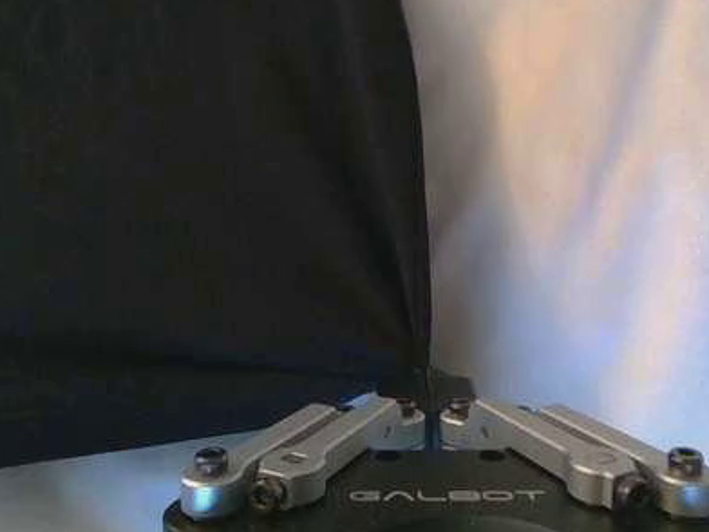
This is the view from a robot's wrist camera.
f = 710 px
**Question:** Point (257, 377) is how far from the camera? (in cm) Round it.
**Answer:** About 25 cm from the camera.

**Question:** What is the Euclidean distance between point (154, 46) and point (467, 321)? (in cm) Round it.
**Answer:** About 19 cm, straight-line.

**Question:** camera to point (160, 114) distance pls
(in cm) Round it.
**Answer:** Approximately 31 cm.

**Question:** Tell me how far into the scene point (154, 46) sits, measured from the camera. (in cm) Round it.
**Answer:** It's about 32 cm away.

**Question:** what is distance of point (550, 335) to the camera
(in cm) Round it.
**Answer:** The depth is 23 cm.

